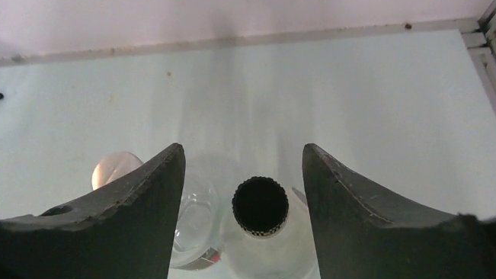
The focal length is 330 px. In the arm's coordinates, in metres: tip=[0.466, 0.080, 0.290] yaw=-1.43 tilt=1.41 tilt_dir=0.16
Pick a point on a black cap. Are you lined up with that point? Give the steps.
Black cap: at (260, 200)
Spot straight below the gripper: (272, 243)
Gap right in the picture ≈ 0.006 m (measured parallel to the ground, though from here the point appears left of the landing spot)
Gap up in the picture ≈ -0.016 m (measured parallel to the ground, though from here the point appears above the landing spot)
Picture right, in the arm's axes = (cos(yaw), sin(yaw)) = (cos(-1.43), sin(-1.43)) = (0.140, -0.990)
Picture up, in the arm's axes = (-sin(yaw), cos(yaw)) = (0.990, 0.140)
Move = gap right * picture right + gap up * picture up = 0.006 * (0.140, -0.990) + (-0.016) * (0.990, 0.140) = (-0.015, -0.008) m
Target = tip + move = (0.466, 0.080) + (-0.015, -0.008) = (0.451, 0.072) m
Distance to move = sqrt((-0.015)^2 + (-0.008)^2) = 0.017 m
Lined up (within 0.02 m)? 0.017 < 0.02, so yes
